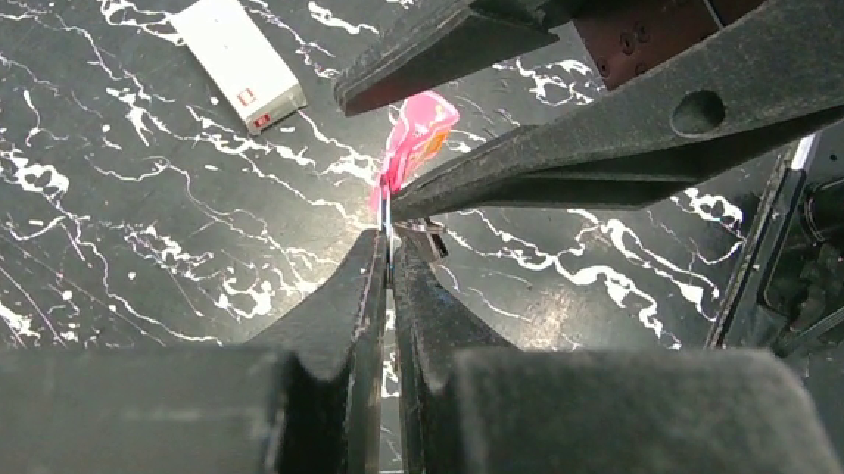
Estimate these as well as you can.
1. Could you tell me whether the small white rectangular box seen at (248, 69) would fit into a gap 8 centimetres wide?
yes
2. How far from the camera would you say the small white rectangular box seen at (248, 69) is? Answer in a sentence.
Measured from the camera, the small white rectangular box seen at (248, 69) is 45.7 centimetres away.
